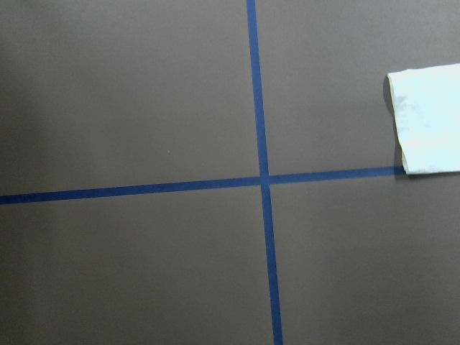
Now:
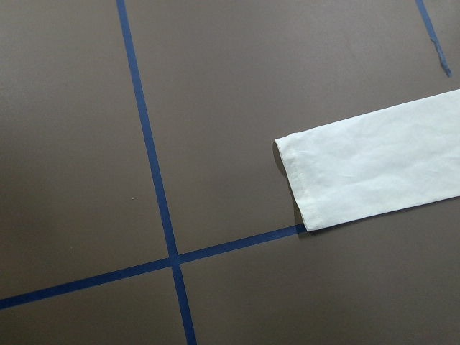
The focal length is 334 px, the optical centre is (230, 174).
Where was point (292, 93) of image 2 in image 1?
[414, 25]
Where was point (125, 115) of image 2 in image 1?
[234, 27]
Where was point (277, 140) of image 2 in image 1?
[389, 74]
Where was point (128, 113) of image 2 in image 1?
[237, 26]
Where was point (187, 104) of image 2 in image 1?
[299, 23]
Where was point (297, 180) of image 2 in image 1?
[404, 119]
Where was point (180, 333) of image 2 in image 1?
[260, 249]
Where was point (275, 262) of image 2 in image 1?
[366, 200]
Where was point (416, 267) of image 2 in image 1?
out of view
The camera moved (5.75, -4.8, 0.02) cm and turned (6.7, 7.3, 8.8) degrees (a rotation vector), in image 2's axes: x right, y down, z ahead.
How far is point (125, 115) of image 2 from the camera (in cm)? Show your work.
Match in image 1: (234, 27)
Lens distortion: small
Without the rotation = (234, 27) rotated by (-6.7, -7.3, -8.8) degrees = (173, 74)
Shift in x = 173 - 125 = 48 px
Pixels from centre = 173 - 230 = -57 px
Depth = (focal length × move right - pixels from centre × move ahead) / shift = (334 × 5.75 - (-57) × 0.02) / 48 = (1920.5 - (-1.14)) / 48 = 1921.64 / 48 = 40.0 cm
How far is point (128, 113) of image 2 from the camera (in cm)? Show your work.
Match in image 1: (237, 26)
Lens distortion: small
Without the rotation = (237, 26) rotated by (-6.7, -7.3, -8.8) degrees = (176, 73)
Shift in x = 176 - 128 = 48 px
Pixels from centre = 176 - 230 = -54 px
Depth = (focal length × move right - pixels from centre × move ahead) / shift = (334 × 5.75 - (-54) × 0.02) / 48 = (1920.5 - (-1.08)) / 48 = 1921.58 / 48 = 40.0 cm
